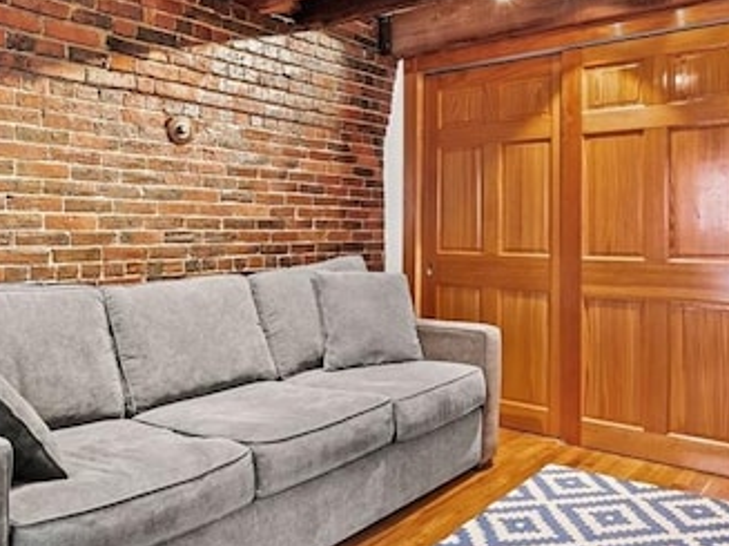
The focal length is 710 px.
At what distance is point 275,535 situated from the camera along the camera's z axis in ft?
7.44

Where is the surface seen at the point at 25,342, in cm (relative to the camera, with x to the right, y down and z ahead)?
(-106, 21, 233)

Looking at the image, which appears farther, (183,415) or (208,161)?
(208,161)

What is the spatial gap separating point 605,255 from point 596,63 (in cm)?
98

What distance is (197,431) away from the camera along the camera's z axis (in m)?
2.31

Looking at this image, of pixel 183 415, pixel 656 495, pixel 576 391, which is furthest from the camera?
pixel 576 391

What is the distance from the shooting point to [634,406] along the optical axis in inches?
136

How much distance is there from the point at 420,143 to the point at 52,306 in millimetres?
2420

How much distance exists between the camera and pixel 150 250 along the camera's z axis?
3.12 m

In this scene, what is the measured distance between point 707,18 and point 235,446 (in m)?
2.76

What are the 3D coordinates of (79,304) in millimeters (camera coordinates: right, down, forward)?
(-984, 105, 2545)

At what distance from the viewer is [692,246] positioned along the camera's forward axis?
3.25 m

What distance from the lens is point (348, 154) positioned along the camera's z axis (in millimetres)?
4070

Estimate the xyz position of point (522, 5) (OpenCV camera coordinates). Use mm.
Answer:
(844, -1419, 3636)

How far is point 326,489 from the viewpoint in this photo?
2439 mm

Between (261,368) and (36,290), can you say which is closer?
(36,290)

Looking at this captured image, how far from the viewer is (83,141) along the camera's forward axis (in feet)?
9.44

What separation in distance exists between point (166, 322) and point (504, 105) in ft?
7.29

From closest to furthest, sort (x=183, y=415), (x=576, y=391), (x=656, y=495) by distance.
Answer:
(x=183, y=415)
(x=656, y=495)
(x=576, y=391)

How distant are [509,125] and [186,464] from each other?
2633 millimetres

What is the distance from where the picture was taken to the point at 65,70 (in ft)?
9.16

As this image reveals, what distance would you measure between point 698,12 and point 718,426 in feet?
6.32
